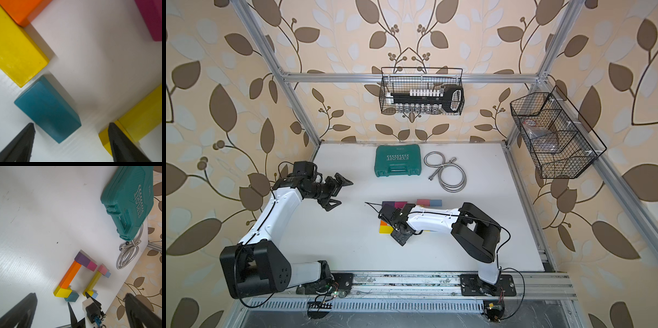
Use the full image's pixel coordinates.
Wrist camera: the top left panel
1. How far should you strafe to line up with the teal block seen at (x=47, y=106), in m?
0.020 m to the left.
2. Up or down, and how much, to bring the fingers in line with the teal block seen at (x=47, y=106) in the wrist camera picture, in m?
Looks like 0.028 m up.
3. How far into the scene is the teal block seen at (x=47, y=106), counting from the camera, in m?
Approximately 0.085 m.
